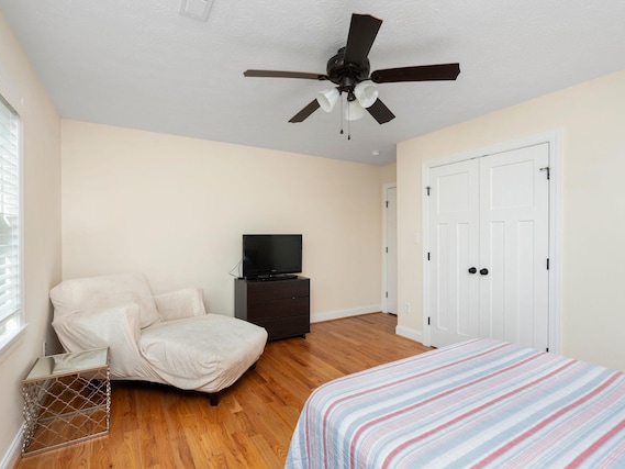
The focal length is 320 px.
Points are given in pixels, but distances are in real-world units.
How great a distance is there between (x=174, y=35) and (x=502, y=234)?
3028 mm

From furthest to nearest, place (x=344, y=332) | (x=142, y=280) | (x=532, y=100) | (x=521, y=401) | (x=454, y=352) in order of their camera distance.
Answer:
1. (x=344, y=332)
2. (x=142, y=280)
3. (x=532, y=100)
4. (x=454, y=352)
5. (x=521, y=401)

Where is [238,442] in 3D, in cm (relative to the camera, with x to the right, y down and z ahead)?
(-45, 129, 201)

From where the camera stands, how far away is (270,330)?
3.79m

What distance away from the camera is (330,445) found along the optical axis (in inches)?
44.3

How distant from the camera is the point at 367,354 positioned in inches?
134

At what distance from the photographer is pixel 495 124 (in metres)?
2.93

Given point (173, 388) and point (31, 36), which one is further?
point (173, 388)

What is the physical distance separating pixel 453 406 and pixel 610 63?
2.50m

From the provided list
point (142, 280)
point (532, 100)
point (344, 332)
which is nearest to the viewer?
point (532, 100)

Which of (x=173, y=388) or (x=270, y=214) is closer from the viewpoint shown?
(x=173, y=388)

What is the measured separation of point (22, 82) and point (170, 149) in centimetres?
165

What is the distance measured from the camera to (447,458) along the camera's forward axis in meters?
0.89

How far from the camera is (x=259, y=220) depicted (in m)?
4.25

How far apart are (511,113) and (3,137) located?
145 inches

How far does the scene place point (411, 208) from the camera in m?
3.80

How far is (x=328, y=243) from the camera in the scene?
478 centimetres

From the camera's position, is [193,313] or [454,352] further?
[193,313]

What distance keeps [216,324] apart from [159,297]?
2.37 ft

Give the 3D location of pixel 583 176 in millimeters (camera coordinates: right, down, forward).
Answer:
(2106, -452, 2379)

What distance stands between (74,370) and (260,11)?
2.38m

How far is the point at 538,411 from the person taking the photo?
1.12 metres

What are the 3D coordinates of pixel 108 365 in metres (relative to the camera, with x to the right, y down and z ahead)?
(-1.34, 0.86, 2.16)
